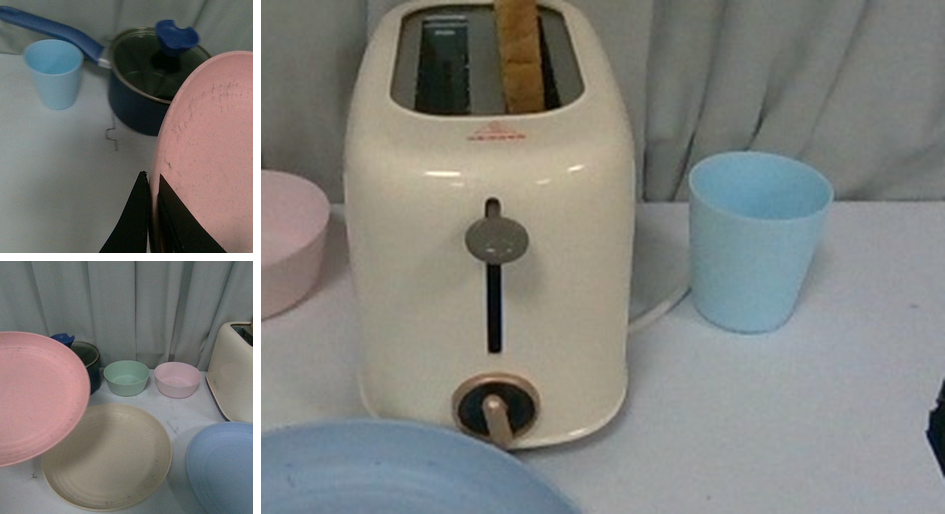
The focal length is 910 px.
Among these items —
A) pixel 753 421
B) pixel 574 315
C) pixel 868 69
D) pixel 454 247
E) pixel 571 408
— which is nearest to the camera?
pixel 454 247

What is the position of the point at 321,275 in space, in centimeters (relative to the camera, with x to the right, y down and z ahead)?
(-17.6, 1.2, 54.9)

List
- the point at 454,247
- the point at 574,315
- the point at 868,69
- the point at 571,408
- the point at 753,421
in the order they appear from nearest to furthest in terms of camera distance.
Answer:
1. the point at 454,247
2. the point at 574,315
3. the point at 571,408
4. the point at 753,421
5. the point at 868,69

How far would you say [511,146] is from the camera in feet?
1.192

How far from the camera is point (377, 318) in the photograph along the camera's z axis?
0.391 metres

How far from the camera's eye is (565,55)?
1.469 ft

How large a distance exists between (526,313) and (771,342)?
0.195 m

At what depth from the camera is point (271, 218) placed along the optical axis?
564mm

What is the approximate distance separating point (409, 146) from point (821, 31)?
11.79 inches

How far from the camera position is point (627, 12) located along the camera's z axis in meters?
0.527

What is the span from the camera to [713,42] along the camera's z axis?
56.4 centimetres

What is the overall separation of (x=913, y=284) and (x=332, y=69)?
38.0 centimetres

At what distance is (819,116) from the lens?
0.600 m

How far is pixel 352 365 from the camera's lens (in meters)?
0.485

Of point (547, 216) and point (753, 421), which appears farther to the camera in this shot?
point (753, 421)

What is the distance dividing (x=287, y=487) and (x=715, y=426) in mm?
211

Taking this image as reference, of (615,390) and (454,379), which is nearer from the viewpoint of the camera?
(454,379)

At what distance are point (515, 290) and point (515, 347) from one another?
29 millimetres

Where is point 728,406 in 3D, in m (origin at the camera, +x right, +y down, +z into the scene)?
(0.062, 0.076, 0.485)

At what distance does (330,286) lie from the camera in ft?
1.776

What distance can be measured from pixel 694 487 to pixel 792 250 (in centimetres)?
13.8

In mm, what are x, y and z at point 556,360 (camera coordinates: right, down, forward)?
(-21, 45, 400)

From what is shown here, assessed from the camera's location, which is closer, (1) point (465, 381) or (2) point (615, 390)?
(1) point (465, 381)
